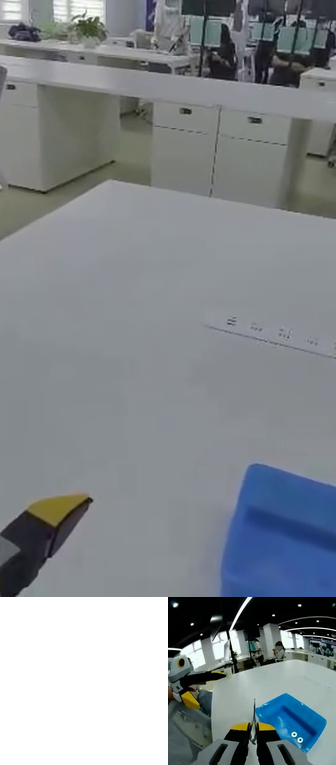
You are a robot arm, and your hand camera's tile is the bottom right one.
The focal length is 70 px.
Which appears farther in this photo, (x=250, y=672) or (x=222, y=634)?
(x=222, y=634)

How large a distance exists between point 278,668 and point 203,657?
13.576 ft

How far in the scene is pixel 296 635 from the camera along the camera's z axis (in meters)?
4.671

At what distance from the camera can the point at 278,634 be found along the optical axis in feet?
11.236

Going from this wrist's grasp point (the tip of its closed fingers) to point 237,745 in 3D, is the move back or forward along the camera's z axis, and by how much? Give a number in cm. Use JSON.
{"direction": "back", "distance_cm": 7.8}

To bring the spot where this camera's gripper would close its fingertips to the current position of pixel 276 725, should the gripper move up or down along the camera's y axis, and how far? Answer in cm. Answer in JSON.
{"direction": "down", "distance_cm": 5.5}

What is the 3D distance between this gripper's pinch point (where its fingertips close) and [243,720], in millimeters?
115

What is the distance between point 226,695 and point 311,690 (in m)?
0.440

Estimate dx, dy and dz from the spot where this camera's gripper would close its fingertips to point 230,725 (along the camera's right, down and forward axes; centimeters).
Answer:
(-7.4, 7.0, 8.0)

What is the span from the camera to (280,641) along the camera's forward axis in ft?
5.929

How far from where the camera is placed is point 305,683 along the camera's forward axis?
13.35 inches

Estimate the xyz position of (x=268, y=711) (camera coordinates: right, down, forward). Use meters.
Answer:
(0.049, 0.090, 0.204)

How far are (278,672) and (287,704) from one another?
0.389 m

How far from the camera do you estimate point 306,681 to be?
1.177 ft

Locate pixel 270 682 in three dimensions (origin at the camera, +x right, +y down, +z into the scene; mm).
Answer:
(106, 7, 427)

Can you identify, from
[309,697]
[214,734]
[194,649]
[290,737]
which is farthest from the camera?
[194,649]

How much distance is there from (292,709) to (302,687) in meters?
0.190

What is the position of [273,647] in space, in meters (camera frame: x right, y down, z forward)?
(1.153, -1.812, 3.604)

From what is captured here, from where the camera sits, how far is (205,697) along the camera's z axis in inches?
26.88

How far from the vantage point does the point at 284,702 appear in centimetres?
22.3

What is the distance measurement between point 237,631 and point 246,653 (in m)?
1.539

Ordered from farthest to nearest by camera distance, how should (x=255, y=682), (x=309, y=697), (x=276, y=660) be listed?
(x=276, y=660) > (x=255, y=682) > (x=309, y=697)

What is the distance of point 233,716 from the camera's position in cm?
23.3

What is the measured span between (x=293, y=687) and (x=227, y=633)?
877 mm

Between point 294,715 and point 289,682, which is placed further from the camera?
point 289,682

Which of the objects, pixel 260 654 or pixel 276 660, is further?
pixel 260 654

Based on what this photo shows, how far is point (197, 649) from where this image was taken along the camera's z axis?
9.798ft
